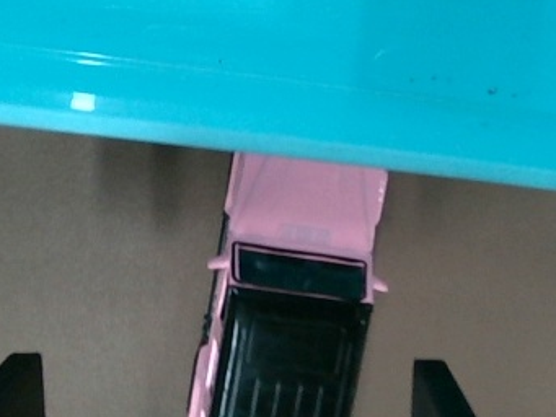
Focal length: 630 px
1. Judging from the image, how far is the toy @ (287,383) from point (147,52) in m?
0.115 m
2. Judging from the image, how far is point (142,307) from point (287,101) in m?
0.106 m
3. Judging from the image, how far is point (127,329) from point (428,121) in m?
0.135 m
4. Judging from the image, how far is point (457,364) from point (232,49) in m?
0.146 m
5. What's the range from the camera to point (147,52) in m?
0.210 m
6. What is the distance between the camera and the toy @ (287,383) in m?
0.182 m
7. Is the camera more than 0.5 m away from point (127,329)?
no
